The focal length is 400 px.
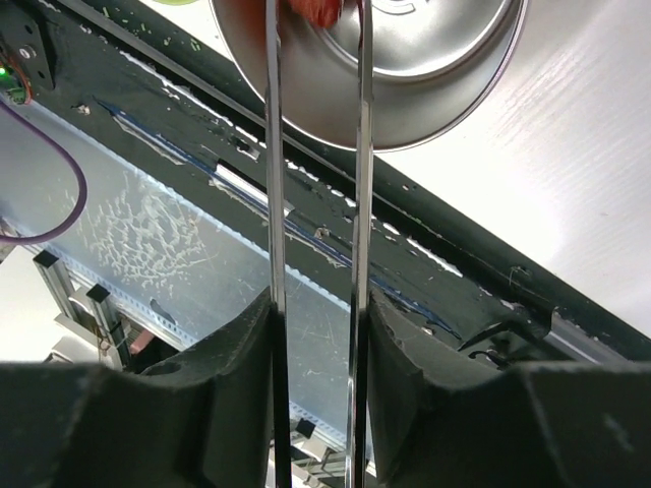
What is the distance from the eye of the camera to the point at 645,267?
0.22 metres

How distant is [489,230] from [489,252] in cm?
3.0

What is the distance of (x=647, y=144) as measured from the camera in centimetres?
17.9

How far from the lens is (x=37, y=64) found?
321 mm

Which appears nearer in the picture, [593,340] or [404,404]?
[404,404]

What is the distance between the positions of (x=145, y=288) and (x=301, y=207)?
379 mm

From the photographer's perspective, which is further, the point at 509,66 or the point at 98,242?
the point at 98,242

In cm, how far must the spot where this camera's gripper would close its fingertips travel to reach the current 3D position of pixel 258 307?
3.8

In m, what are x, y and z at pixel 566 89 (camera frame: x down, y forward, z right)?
(-0.071, 0.178, 0.109)

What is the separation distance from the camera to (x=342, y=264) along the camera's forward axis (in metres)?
0.34

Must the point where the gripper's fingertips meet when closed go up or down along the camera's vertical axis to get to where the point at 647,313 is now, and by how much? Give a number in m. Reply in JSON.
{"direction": "down", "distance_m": 0.025}

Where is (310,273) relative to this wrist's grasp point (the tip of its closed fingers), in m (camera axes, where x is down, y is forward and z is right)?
(0.009, 0.216, -0.012)

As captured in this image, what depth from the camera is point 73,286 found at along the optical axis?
750mm

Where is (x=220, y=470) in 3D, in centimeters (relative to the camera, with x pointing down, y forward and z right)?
(3.8, 6.6, -1.8)

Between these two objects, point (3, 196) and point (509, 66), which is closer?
point (509, 66)

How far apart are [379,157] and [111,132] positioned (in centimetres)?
24.9

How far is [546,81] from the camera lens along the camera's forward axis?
0.18 m

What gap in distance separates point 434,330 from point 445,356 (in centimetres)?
27.2

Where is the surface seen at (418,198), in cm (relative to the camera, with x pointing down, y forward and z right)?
(-3.2, 27.3, 6.4)

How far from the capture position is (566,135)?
192 millimetres

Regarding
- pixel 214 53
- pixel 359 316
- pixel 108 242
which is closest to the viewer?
pixel 359 316

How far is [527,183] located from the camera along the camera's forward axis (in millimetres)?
217

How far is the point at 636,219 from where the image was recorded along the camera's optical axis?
20.5 cm

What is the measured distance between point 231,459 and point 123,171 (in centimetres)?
38.3

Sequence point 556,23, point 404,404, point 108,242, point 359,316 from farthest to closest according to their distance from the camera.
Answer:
1. point 108,242
2. point 556,23
3. point 359,316
4. point 404,404

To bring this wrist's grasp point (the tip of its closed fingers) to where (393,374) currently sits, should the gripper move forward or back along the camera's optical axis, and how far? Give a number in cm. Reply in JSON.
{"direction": "back", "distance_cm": 7.2}

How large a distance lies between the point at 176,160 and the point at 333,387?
0.36 m
